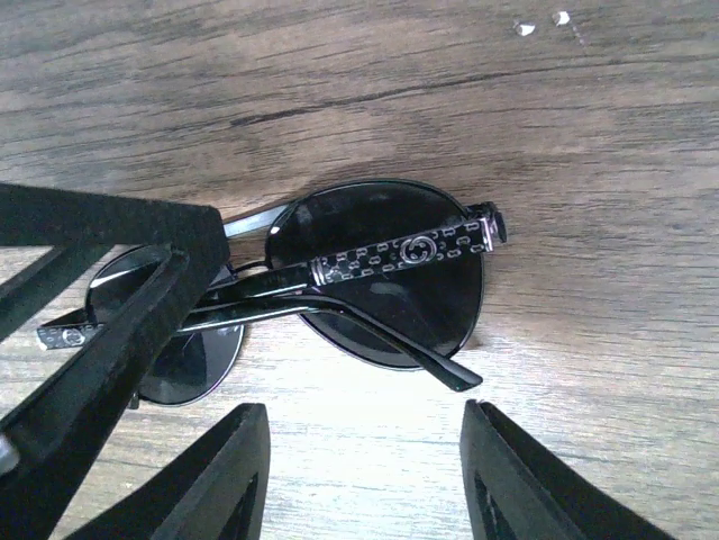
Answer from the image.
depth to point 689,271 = 4.2 in
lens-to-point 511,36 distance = 4.1 in
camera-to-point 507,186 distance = 4.4 in
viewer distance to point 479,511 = 3.2 in
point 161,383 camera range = 5.9 in
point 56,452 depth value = 2.8 in
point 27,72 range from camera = 5.7 in
